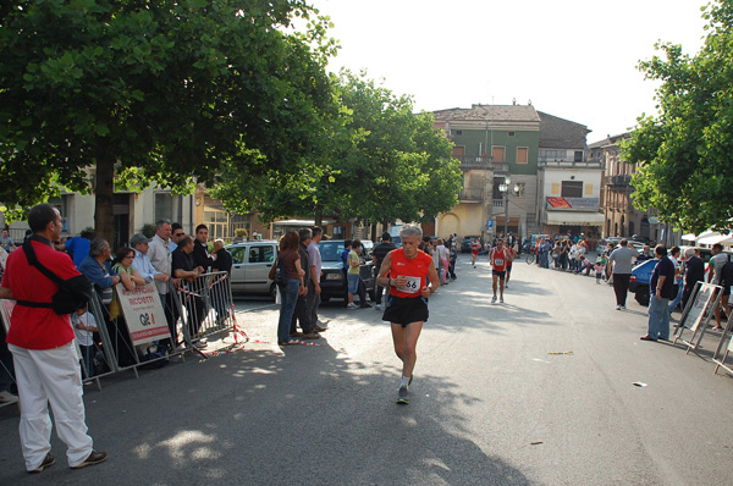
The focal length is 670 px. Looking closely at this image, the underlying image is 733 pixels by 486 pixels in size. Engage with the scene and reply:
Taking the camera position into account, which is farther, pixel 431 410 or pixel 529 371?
pixel 529 371

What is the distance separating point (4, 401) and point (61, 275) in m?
2.84

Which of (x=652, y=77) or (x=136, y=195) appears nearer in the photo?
(x=652, y=77)

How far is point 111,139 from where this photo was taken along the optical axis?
10.4 meters

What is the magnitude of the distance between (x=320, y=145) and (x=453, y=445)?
286 inches

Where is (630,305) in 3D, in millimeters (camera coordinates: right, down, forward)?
(8174, 1944, 20578)

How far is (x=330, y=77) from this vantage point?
1310 cm

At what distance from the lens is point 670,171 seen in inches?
709

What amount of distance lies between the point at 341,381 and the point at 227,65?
17.7 feet

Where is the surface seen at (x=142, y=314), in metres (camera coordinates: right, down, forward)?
(-2.96, 0.94, 8.80)

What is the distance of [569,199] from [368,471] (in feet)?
238

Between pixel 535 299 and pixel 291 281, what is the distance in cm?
1174

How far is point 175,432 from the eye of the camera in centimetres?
592

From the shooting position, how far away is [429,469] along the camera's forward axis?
502 centimetres

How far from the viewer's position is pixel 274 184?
45.3 feet

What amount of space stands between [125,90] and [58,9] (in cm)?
127

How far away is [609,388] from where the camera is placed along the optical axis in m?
8.15

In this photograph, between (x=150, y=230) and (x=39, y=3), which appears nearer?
(x=39, y=3)

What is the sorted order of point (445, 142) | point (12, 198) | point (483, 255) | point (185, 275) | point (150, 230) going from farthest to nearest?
point (483, 255) → point (445, 142) → point (150, 230) → point (12, 198) → point (185, 275)

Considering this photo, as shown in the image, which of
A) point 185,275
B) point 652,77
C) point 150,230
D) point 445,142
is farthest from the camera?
point 445,142

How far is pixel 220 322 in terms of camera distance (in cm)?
1124

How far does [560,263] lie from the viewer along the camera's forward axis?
42531 mm

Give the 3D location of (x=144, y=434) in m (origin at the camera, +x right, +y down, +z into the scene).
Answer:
(-1.97, 1.70, 5.91)
